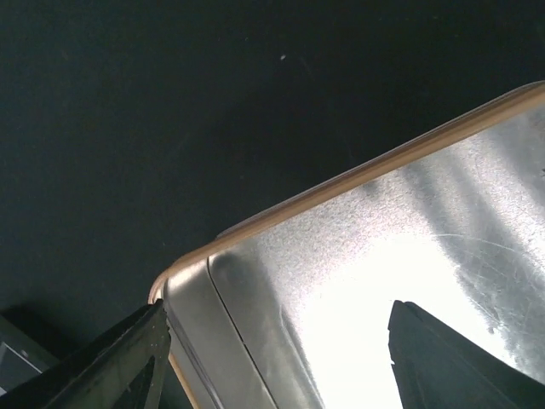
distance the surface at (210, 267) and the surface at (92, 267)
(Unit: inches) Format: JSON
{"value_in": 3.1}

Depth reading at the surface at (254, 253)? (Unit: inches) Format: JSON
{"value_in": 6.7}

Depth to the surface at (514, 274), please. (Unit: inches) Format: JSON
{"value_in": 5.5}

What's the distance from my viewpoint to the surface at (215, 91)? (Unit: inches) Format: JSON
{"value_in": 6.4}

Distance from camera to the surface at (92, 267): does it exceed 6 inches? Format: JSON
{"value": true}

